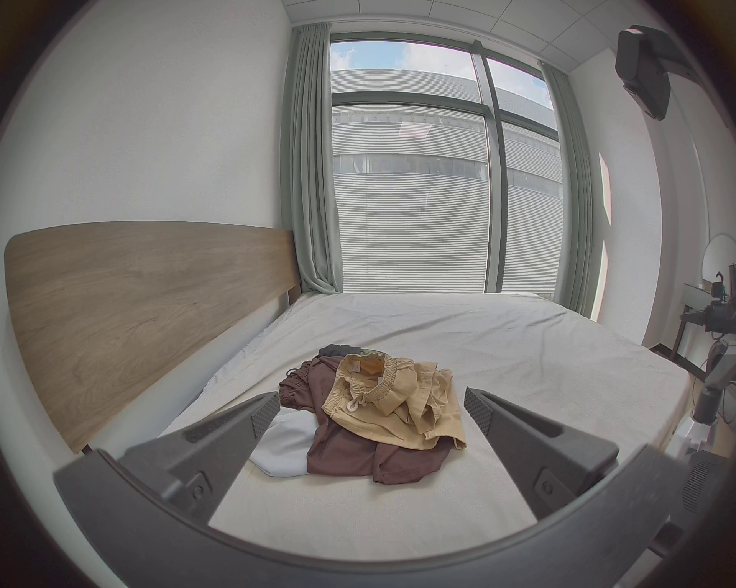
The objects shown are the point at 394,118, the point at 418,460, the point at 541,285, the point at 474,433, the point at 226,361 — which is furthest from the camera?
the point at 541,285

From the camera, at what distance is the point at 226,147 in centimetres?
62.3

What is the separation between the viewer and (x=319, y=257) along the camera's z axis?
1372 mm

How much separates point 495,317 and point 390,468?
0.983m

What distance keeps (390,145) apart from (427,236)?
0.805 m

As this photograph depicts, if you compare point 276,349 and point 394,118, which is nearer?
point 276,349

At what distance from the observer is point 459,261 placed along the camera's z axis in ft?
5.188

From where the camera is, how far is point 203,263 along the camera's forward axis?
539 mm

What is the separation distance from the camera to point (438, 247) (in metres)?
1.554

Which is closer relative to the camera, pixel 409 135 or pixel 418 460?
pixel 418 460

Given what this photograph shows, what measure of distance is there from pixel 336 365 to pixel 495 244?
1.616 meters

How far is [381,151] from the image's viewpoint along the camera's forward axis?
1366 mm

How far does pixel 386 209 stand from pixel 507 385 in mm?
1395

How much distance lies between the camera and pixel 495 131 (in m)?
1.191

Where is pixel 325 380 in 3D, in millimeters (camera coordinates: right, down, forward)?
(-102, 212, 458)

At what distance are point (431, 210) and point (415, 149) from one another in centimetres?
52.6

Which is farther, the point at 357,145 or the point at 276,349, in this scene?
the point at 357,145

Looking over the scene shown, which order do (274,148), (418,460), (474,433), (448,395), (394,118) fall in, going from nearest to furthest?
(418,460) < (474,433) < (448,395) < (274,148) < (394,118)

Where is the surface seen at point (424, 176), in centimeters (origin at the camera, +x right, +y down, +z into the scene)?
(45.4, -94.1, 141.6)

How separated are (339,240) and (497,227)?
1294 mm

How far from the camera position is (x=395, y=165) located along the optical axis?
4.584 ft

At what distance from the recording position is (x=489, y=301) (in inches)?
49.91

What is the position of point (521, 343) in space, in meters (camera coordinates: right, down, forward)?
(0.646, 0.206, 0.688)
